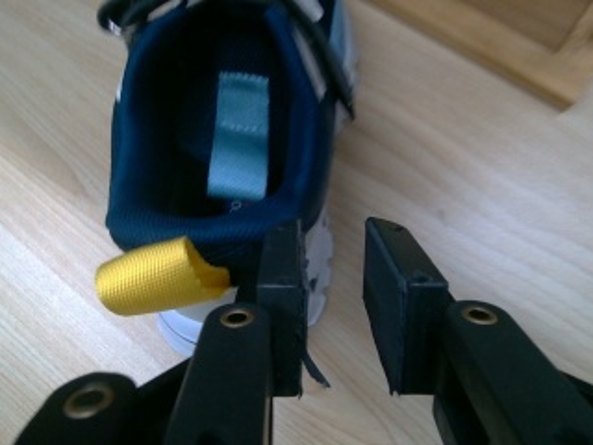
Q1. What's the depth to point (69, 156)? Tell me briefly.
A1. About 0.218 m from the camera.

Q2. Report the depth value at point (510, 175). Tell me briefly.
A2. Somewhere near 0.204 m.

Q3. What depth would a depth sensor at the camera report for point (239, 47)? Tell me briefly.
A3. Maybe 0.158 m.

Q4. Tell me if point (295, 273) is beyond 0.04 m from the camera. True or false?
A4. true

Q5. Estimate depth: point (100, 178). Answer in a sentence.
A5. It's 0.214 m away.

Q6. Could you estimate how far point (260, 221) is from the camera? Answer in a sentence.
A6. It's about 0.083 m away.

